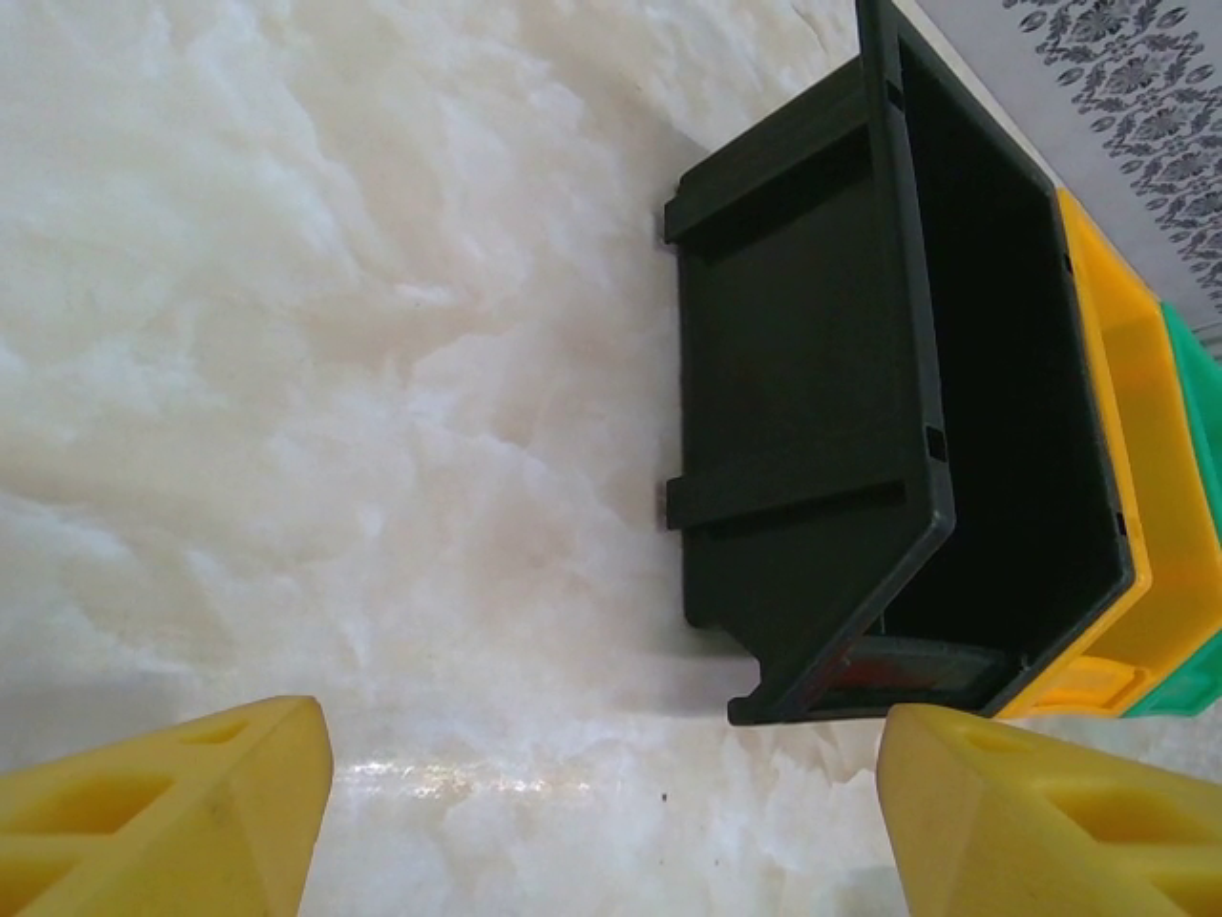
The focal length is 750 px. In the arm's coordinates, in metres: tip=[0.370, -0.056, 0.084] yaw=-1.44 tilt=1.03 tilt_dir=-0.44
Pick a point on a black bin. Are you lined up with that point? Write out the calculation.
Black bin: at (892, 505)
Where the gripper would land if lowered straight down: (359, 736)
Gap right in the picture: about 0.079 m
Gap up in the picture: about 0.046 m
Picture right, in the arm's axes = (cos(yaw), sin(yaw)) = (cos(-1.44), sin(-1.44)) = (0.130, -0.991)
Picture up, in the arm's axes = (-sin(yaw), cos(yaw)) = (0.991, 0.130)
Move = gap right * picture right + gap up * picture up = 0.079 * (0.130, -0.991) + 0.046 * (0.991, 0.130) = (0.056, -0.072) m
Target = tip + move = (0.370, -0.056) + (0.056, -0.072) = (0.426, -0.128) m
Length of the move = sqrt(0.056^2 + (-0.072)^2) = 0.091 m
Lined up (within 0.02 m)? 0.091 >= 0.02, so no
